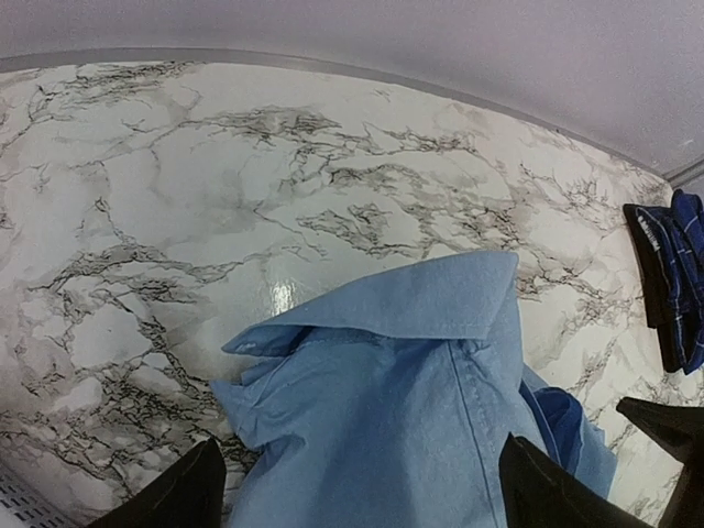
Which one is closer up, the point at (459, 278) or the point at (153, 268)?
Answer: Going with the point at (459, 278).
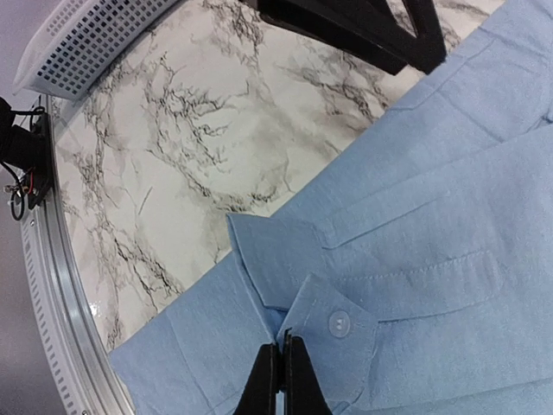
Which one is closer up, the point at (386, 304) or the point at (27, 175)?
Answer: Going with the point at (386, 304).
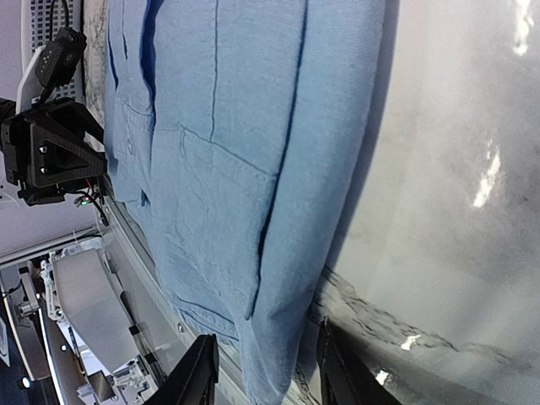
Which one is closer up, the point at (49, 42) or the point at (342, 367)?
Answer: Going with the point at (342, 367).
